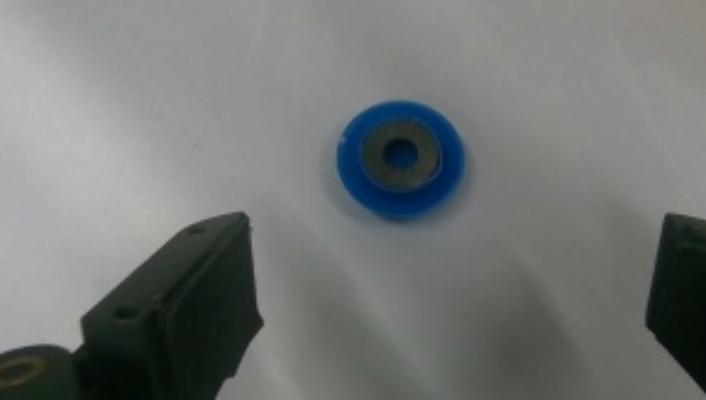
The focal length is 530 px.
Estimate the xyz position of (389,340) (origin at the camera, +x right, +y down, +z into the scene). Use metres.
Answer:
(0.008, 0.031, 0.116)

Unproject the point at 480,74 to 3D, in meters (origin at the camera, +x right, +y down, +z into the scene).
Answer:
(0.033, -0.032, 0.136)

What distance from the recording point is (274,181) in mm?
129

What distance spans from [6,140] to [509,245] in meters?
0.12

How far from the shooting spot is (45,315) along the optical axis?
0.12 metres

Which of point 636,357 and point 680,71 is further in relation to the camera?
point 680,71

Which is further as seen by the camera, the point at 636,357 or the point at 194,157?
the point at 194,157

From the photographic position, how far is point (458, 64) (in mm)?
137

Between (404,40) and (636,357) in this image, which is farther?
(404,40)

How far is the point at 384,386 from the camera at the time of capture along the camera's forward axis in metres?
0.11

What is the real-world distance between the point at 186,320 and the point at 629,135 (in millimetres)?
113

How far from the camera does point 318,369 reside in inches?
4.51

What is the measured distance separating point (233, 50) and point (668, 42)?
0.378 ft

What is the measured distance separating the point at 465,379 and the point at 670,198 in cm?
6.8

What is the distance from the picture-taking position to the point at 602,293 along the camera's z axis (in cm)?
11.7

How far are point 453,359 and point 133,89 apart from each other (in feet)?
0.33

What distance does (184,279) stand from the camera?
0.07m

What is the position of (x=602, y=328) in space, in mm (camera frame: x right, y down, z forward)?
(57, 29, 114)

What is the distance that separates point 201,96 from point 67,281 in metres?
0.05

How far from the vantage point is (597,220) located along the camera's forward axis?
0.12m

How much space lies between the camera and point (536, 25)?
0.14 meters
